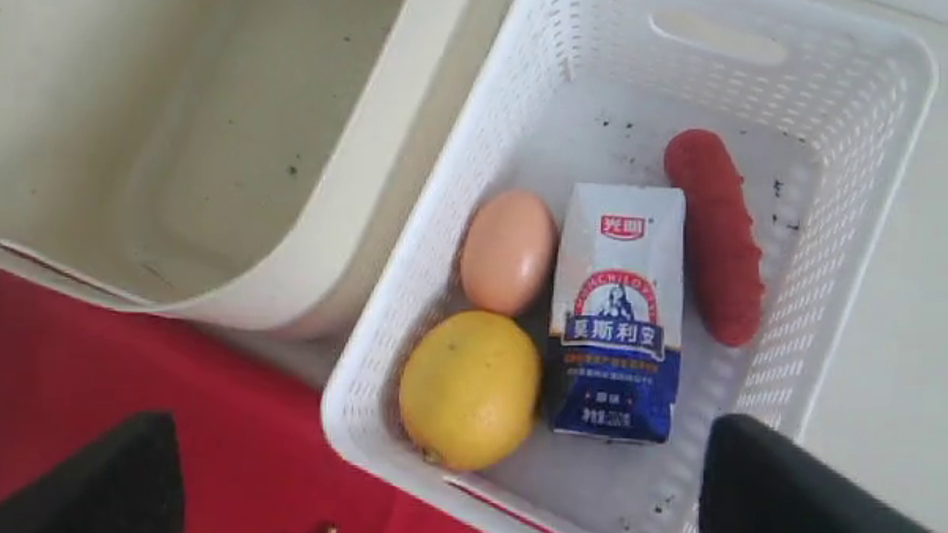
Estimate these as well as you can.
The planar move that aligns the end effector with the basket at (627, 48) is 8.4 centimetres right and 3.8 centimetres up.
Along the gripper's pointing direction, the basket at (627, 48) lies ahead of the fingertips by 25.3 centimetres.
